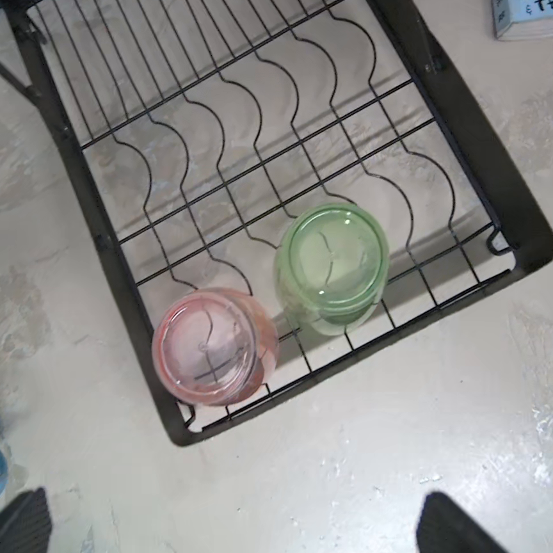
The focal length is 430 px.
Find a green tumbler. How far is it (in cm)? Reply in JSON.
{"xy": [332, 265], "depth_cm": 25.2}
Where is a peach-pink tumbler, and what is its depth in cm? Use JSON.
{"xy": [211, 345], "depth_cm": 25.3}
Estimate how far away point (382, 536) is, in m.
0.331
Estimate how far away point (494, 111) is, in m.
0.357
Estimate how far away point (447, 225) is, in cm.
34.5
